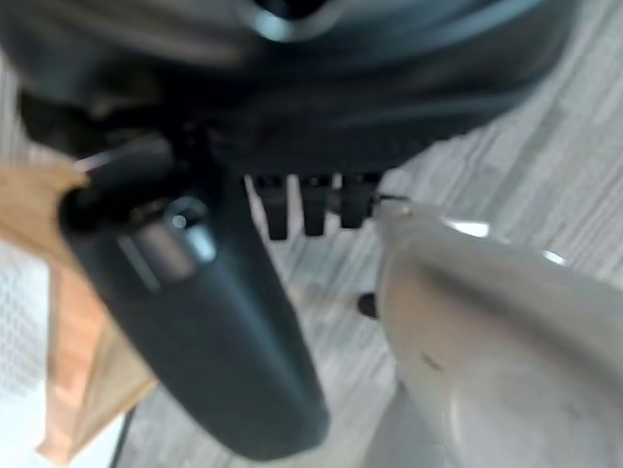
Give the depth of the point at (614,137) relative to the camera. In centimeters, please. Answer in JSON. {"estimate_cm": 57.6}
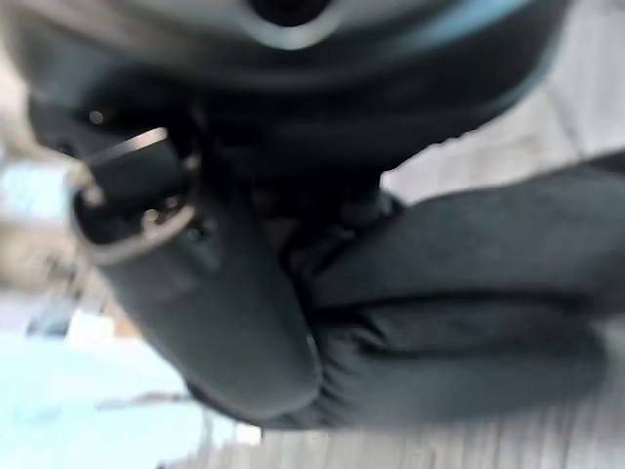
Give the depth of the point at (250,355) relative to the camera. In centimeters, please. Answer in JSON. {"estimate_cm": 7.1}
